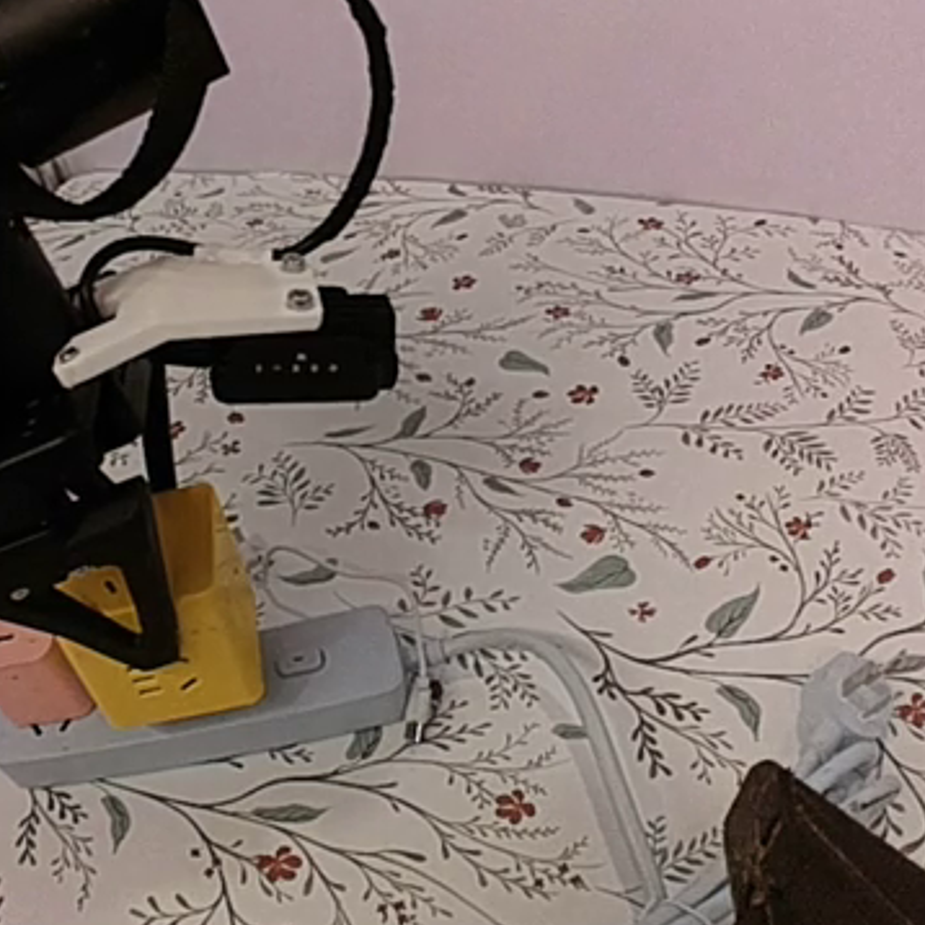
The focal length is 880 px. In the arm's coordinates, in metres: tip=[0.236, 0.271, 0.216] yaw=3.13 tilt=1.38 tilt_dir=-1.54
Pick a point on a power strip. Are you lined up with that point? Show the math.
Power strip: pixel (339, 683)
Where the gripper would land if it went straight down: below the picture
Gap right in the picture ≈ -0.041 m
Gap up in the picture ≈ 0.148 m
Picture right, in the arm's axes = (cos(yaw), sin(yaw)) = (cos(3.13), sin(3.13)) = (-1.000, 0.012)
Picture up, in the arm's axes = (-sin(yaw), cos(yaw)) = (-0.012, -1.000)
Move = gap right · picture right + gap up · picture up = -0.041 · (-1.000, 0.012) + 0.148 · (-0.012, -1.000) = (0.039, -0.148) m
Goal = tip + move = (0.236, 0.271) + (0.039, -0.148) = (0.275, 0.123) m
Distance to move = √(0.039² + (-0.148)²) = 0.153 m
Lined up (within 0.02 m)? 0.153 ≥ 0.02, so no
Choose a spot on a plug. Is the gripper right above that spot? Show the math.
Plug: pixel (189, 605)
Where the gripper would land if it went straight down: below the picture
Gap right in the picture ≈ -0.074 m
Gap up in the picture ≈ 0.134 m
Picture right, in the arm's axes = (cos(yaw), sin(yaw)) = (cos(3.13), sin(3.13)) = (-1.000, 0.012)
Picture up, in the arm's axes = (-sin(yaw), cos(yaw)) = (-0.012, -1.000)
Move = gap right · picture right + gap up · picture up = -0.074 · (-1.000, 0.012) + 0.134 · (-0.012, -1.000) = (0.072, -0.135) m
Goal = tip + move = (0.236, 0.271) + (0.072, -0.135) = (0.308, 0.136) m
Distance to move = √(0.072² + (-0.135)²) = 0.153 m
Lined up (within 0.02 m)? 0.153 ≥ 0.02, so no
